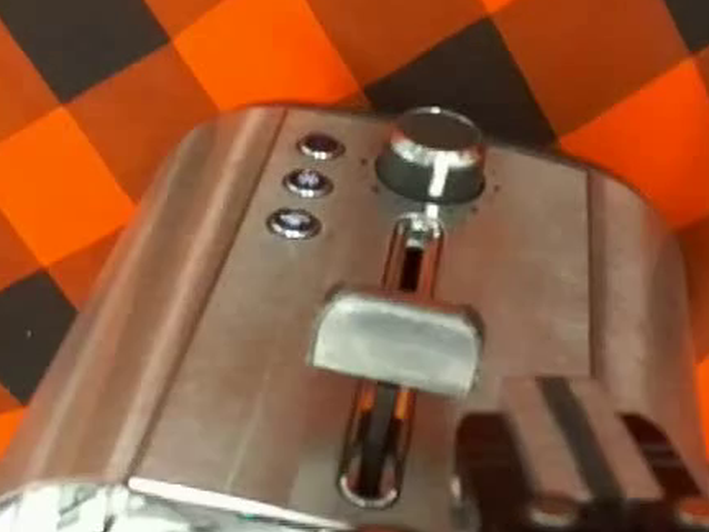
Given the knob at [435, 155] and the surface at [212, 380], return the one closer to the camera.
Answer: The surface at [212, 380].
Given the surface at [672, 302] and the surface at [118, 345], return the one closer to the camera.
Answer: The surface at [118, 345].
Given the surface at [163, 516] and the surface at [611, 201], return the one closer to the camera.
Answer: The surface at [163, 516].
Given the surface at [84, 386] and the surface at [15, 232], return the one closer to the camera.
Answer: The surface at [84, 386].
